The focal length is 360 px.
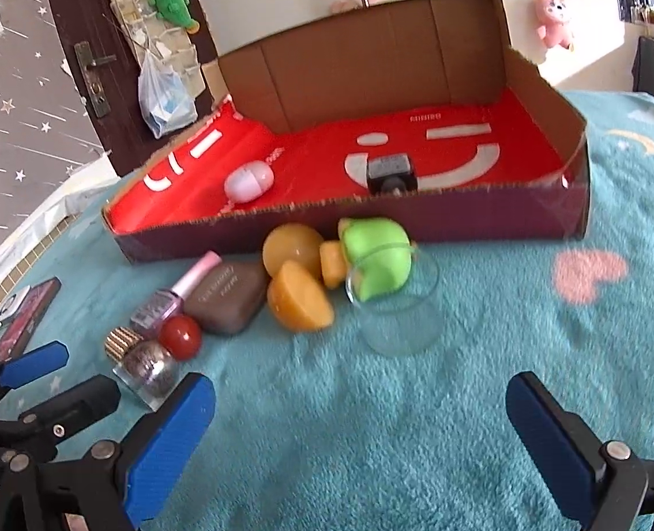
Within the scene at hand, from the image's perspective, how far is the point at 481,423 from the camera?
113 millimetres

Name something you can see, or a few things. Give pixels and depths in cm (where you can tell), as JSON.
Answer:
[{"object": "compact", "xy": [225, 298], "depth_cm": 18.9}, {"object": "glass", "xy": [395, 315]}, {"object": "oval case", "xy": [248, 181], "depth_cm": 29.2}, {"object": "box", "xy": [368, 209], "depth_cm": 18.2}]

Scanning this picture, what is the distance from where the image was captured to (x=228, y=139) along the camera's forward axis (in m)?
0.409

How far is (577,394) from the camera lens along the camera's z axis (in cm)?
10.4

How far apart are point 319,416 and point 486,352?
0.075 meters

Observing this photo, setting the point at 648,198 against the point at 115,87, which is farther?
the point at 115,87

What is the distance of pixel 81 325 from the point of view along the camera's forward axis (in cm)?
25.3

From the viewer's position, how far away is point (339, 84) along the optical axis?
386 mm

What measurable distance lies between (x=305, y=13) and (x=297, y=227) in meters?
1.391

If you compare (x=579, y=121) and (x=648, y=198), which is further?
(x=648, y=198)

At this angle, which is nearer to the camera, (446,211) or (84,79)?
(446,211)

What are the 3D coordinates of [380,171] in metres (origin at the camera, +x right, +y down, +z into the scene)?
(0.036, -0.065, 0.235)

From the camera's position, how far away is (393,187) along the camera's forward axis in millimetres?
223

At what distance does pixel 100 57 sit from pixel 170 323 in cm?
108.6

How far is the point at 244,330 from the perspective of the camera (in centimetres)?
19.1

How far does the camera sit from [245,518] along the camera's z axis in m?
0.109

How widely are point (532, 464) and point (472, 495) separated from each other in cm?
2.4

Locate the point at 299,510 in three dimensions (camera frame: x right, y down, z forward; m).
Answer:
(-0.012, 0.090, 0.107)
